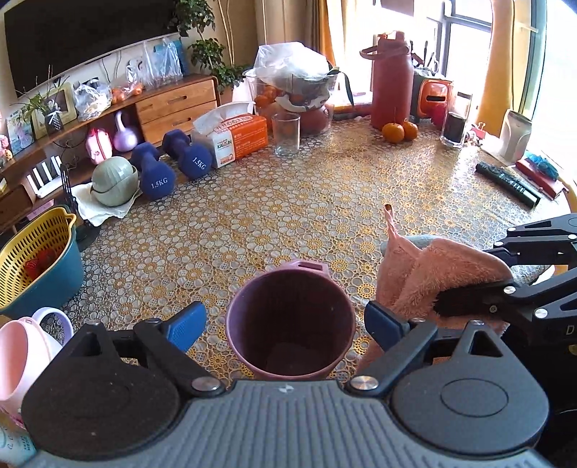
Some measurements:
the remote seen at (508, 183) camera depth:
16 in
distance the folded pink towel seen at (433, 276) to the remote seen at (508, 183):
19 in
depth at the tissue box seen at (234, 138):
18 in
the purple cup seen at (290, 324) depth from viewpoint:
8 in
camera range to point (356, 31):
52 in
